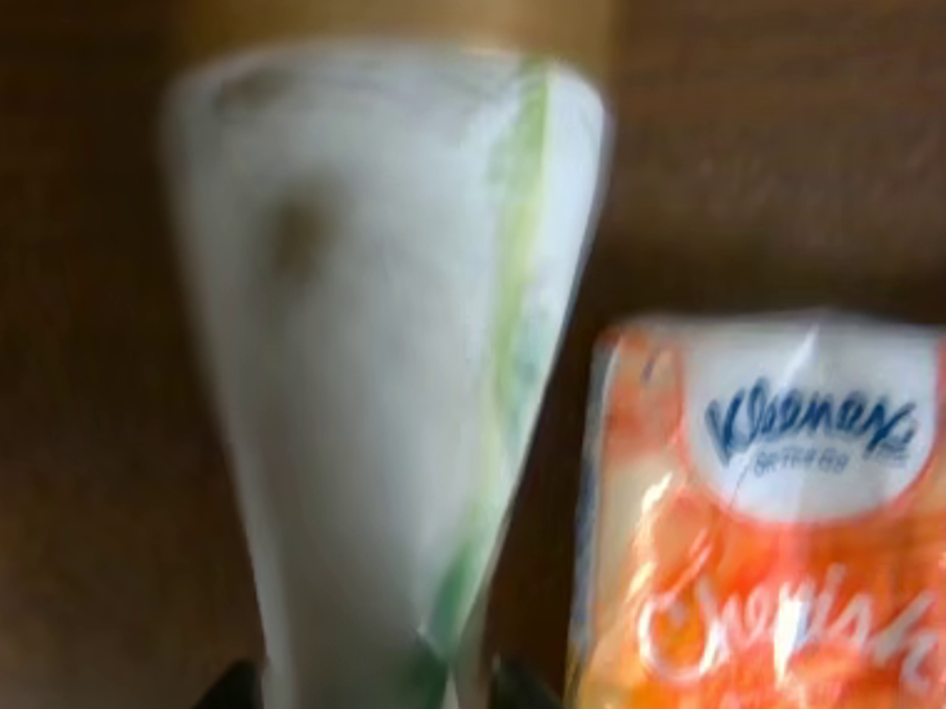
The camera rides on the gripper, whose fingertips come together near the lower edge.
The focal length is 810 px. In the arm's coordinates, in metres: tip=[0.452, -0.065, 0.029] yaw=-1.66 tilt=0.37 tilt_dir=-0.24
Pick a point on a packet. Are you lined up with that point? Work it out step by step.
Packet: pixel (792, 446)
Where the gripper would land: (366, 619)
Offset right in the picture: about 0.056 m
Offset up in the picture: about 0.029 m
Picture right, in the arm's axes = (cos(yaw), sin(yaw)) = (cos(-1.66), sin(-1.66)) = (-0.089, -0.996)
Picture up, in the arm's axes = (-sin(yaw), cos(yaw)) = (0.996, -0.089)
Move = offset right * picture right + offset up * picture up = 0.056 * (-0.089, -0.996) + 0.029 * (0.996, -0.089) = (0.024, -0.058) m
Target = tip + move = (0.452, -0.065) + (0.024, -0.058) = (0.476, -0.123) m
Distance to move = sqrt(0.024^2 + (-0.058)^2) = 0.063 m
Lined up (within 0.02 m)? 0.063 >= 0.02, so no
